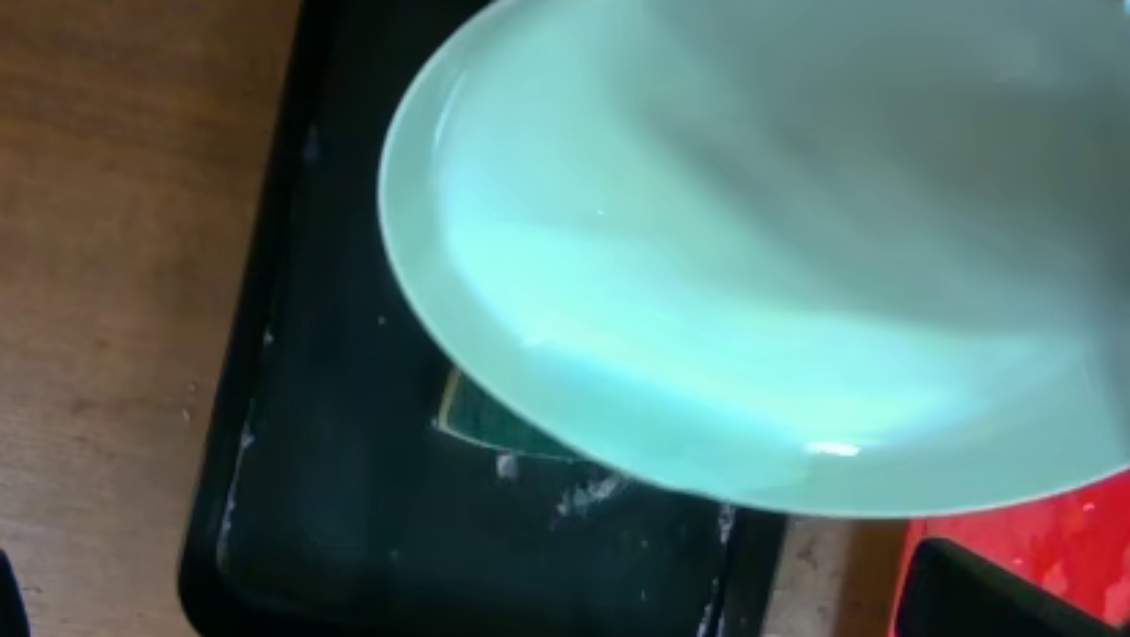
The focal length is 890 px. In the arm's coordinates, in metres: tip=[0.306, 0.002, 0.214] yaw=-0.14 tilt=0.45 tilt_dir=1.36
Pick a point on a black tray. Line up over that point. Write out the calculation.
Black tray: pixel (300, 333)
Spot straight below the gripper: (443, 373)
Gap right in the picture ≈ -0.050 m
Gap up in the picture ≈ 0.014 m
Picture right, in the arm's axes = (cos(yaw), sin(yaw)) = (cos(-0.14), sin(-0.14)) = (0.990, -0.140)
Picture up, in the arm's axes = (-sin(yaw), cos(yaw)) = (0.140, 0.990)
Move = gap right × picture right + gap up × picture up = -0.050 × (0.990, -0.140) + 0.014 × (0.140, 0.990) = (-0.048, 0.021) m
New position = tip + move = (0.306, 0.002) + (-0.048, 0.021) = (0.258, 0.023) m
Distance to move = √((-0.048)² + 0.021²) = 0.052 m
Lined up to begin with (within 0.02 m)? 0.052 ≥ 0.02, so no
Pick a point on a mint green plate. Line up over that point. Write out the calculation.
Mint green plate: pixel (826, 221)
Spot straight below the gripper: (443, 373)
Gap right in the picture ≈ 0.085 m
Gap up in the picture ≈ 0.047 m
Picture right, in the arm's axes = (cos(yaw), sin(yaw)) = (cos(-0.14), sin(-0.14)) = (0.990, -0.140)
Picture up, in the arm's axes = (-sin(yaw), cos(yaw)) = (0.140, 0.990)
Move = gap right × picture right + gap up × picture up = 0.085 × (0.990, -0.140) + 0.047 × (0.140, 0.990) = (0.091, 0.035) m
New position = tip + move = (0.306, 0.002) + (0.091, 0.035) = (0.397, 0.037) m
Distance to move = √(0.091² + 0.035²) = 0.097 m
Lined up to begin with (within 0.02 m)? 0.097 ≥ 0.02, so no
